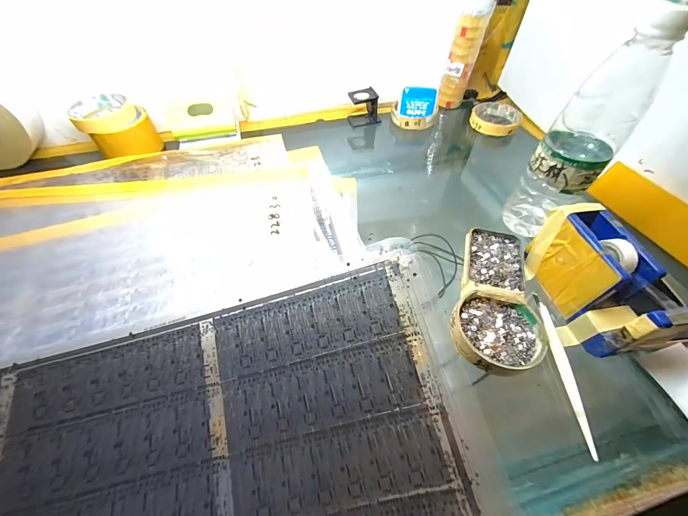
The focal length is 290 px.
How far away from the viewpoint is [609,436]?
15.10 inches

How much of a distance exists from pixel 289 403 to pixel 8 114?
0.56 meters

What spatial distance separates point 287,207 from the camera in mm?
399

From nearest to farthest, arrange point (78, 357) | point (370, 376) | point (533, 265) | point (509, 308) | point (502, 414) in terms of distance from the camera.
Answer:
point (370, 376) → point (78, 357) → point (509, 308) → point (533, 265) → point (502, 414)

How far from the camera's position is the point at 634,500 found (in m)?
0.22

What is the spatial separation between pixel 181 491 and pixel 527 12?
808 mm

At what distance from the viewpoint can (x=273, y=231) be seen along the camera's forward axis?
373mm

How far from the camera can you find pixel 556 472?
0.37m

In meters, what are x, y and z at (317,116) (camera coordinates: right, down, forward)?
(-0.050, -0.271, 0.564)

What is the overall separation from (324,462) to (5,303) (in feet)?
1.23

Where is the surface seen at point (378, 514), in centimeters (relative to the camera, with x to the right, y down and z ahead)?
(2.4, 17.9, 20.5)

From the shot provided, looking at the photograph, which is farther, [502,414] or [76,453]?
[502,414]

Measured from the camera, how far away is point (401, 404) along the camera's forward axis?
8.54 inches

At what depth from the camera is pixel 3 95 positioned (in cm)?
42.2

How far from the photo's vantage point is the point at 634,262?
0.26m

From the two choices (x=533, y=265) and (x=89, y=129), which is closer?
(x=533, y=265)

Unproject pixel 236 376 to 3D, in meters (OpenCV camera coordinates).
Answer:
(-0.088, 0.097, 0.241)

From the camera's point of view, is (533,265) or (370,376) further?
(533,265)

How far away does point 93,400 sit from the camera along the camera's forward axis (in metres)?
0.25

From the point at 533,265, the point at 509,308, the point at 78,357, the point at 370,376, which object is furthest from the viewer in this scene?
the point at 533,265

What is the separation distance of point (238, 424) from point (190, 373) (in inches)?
2.30

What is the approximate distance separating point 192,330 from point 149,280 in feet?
0.40

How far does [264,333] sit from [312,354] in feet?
0.15
